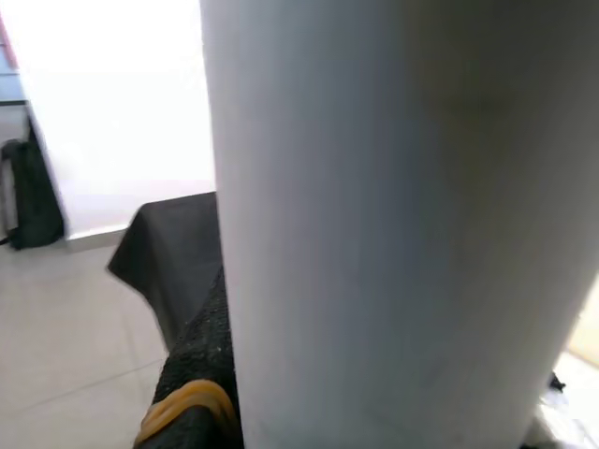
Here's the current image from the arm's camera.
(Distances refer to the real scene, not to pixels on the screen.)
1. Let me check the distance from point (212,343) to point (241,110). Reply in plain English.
Roughly 4.2 centimetres in a straight line.
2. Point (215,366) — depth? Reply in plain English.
Point (215,366) sits about 6.6 centimetres away.
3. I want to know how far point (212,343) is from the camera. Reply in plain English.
It's about 6.7 centimetres away.
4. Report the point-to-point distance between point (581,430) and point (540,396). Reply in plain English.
It's about 0.8 centimetres.
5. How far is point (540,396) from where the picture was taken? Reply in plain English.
I'd estimate 6.1 centimetres.
